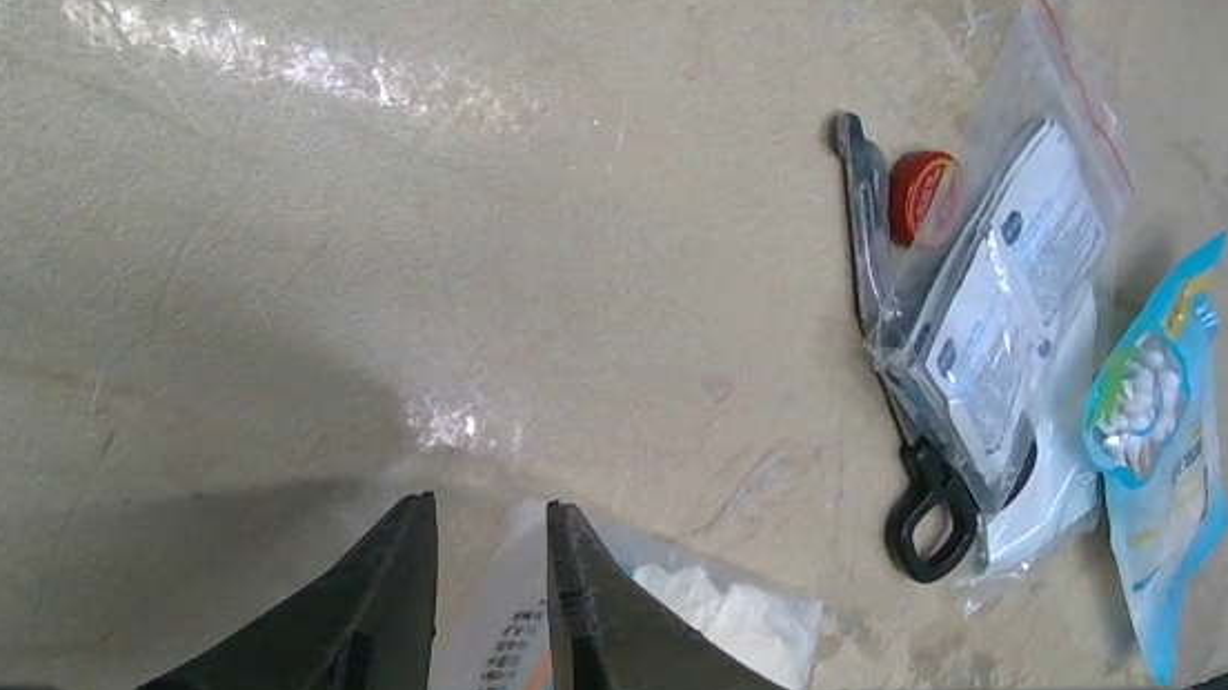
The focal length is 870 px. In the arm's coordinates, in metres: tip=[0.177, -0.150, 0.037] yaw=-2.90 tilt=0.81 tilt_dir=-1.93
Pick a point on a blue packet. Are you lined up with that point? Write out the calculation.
Blue packet: pixel (1153, 444)
Where the gripper would land if lowered vertically: (423, 472)
Error right in the picture ≈ 0.267 m
Error up in the picture ≈ -0.028 m (measured parallel to the ground, though from here the point appears above the landing spot)
Picture right, in the arm's axes = (cos(yaw), sin(yaw)) = (cos(-2.90), sin(-2.90)) = (-0.971, -0.239)
Picture up, in the arm's axes = (-sin(yaw), cos(yaw)) = (0.239, -0.971)
Move = error right × picture right + error up × picture up = 0.267 × (-0.971, -0.239) + (-0.028) × (0.239, -0.971) = (-0.266, -0.037) m
Target = tip + move = (0.177, -0.150) + (-0.266, -0.037) = (-0.089, -0.187) m
Distance to move = √((-0.266)² + (-0.037)²) = 0.269 m
Lined up (within 0.02 m)? 0.269 ≥ 0.02, so no
